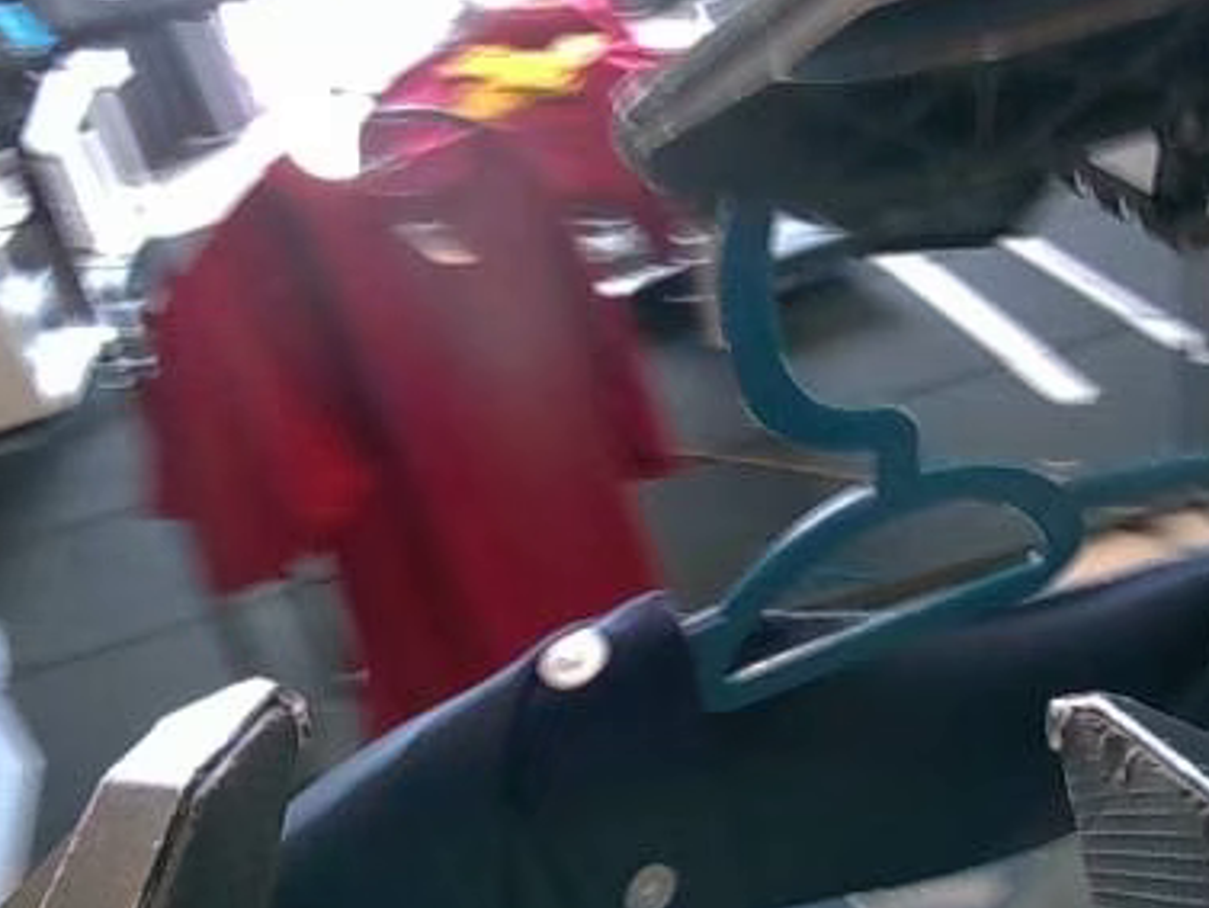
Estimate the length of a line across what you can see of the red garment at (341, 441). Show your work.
Actual size ≈ 34.1 cm
Edge pixels: (191, 522), (601, 302)
Apparent size = √((601 - 191)² + (522 - 302)²) = 465 px
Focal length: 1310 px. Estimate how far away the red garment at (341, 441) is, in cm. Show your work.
Depth = focal length · actual size / apparent size = 1310 · 34.1 / 465 = 96.1 cm
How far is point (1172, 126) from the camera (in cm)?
16.2
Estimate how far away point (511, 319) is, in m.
0.954
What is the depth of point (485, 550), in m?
0.955
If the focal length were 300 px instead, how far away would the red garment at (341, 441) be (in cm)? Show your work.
Depth = focal length · actual size / apparent size = 300 · 34.1 / 465 = 22.0 cm
